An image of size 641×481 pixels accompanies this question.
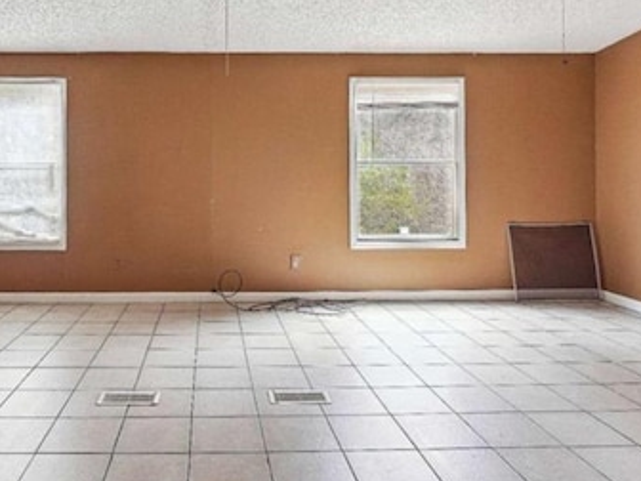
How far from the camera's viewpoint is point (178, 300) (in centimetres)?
547

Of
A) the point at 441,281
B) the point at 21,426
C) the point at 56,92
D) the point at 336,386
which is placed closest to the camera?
the point at 21,426

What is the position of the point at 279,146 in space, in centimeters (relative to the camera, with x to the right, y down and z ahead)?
(-45, -99, 561)

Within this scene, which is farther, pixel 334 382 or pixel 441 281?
pixel 441 281

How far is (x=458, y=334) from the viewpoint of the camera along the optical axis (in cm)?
472

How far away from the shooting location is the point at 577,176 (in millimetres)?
6309

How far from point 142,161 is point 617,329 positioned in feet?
14.6

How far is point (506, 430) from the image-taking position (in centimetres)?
294

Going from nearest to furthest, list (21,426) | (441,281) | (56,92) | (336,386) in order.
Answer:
(21,426) < (336,386) < (56,92) < (441,281)

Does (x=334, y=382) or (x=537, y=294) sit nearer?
(x=334, y=382)

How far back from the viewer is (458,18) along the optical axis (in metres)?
4.78

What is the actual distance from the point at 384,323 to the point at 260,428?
2.41m

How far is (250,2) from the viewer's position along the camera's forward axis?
407cm

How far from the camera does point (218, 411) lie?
288 centimetres

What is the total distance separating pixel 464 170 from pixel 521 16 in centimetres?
169

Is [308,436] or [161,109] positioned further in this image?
[161,109]

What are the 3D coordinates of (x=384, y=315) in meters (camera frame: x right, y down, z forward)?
(0.53, 0.66, 5.27)

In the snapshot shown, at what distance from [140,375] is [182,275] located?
2.24 m

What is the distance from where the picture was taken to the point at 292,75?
5585mm

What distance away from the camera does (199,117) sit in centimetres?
540

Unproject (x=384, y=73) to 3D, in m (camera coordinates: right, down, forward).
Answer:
(0.64, -1.78, 5.80)

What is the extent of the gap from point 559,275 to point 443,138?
6.02 ft

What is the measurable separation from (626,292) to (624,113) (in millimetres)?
1740
